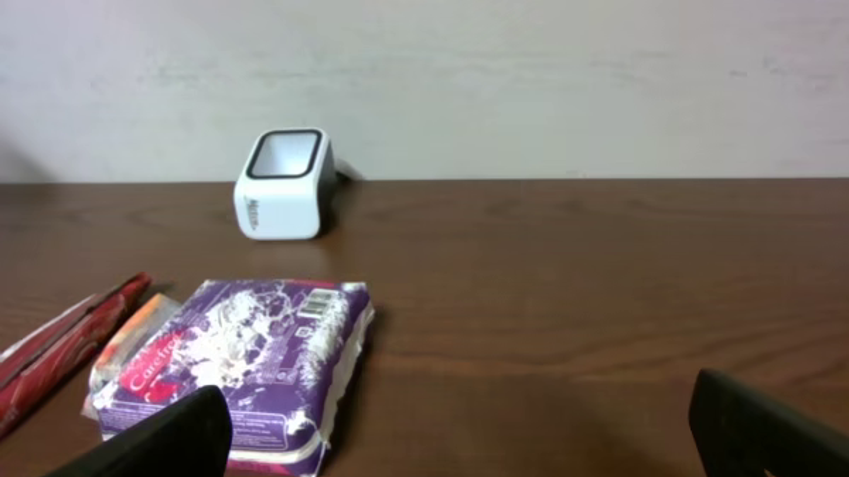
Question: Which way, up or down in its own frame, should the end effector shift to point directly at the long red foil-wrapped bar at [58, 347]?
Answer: Down.

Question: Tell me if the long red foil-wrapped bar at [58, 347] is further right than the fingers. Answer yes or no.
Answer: No.

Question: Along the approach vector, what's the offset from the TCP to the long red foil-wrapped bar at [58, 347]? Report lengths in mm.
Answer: 192 mm.

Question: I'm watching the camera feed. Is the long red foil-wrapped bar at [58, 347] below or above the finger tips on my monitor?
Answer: Above.

